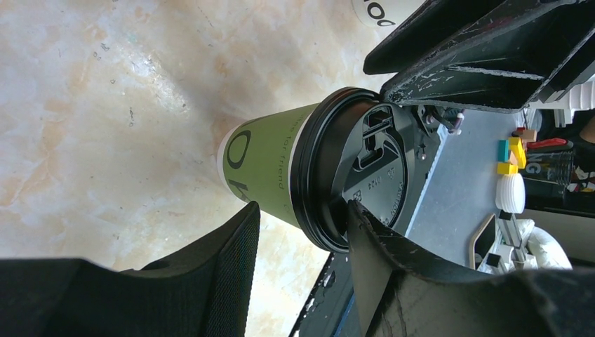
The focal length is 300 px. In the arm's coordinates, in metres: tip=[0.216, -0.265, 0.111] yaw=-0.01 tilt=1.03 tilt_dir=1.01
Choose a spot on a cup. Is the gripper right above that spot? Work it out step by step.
Cup: at (315, 156)
Spot straight below the gripper: (302, 207)
Gap right in the image ≈ 0.000 m
Gap up in the image ≈ 0.025 m
Image right, in the arm's axes = (cos(yaw), sin(yaw)) = (cos(-0.01), sin(-0.01)) = (1.000, -0.010)
Image up, in the arm's axes = (-sin(yaw), cos(yaw)) = (0.010, 1.000)
Move = gap right × image right + gap up × image up = 0.000 × (1.000, -0.010) + 0.025 × (0.010, 1.000) = (0.000, 0.025) m
Target = tip + move = (0.216, -0.265) + (0.000, 0.025) = (0.216, -0.240) m
Distance to move = √(0.000² + 0.025²) = 0.025 m
Lined up (within 0.02 m)? 0.025 ≥ 0.02, so no
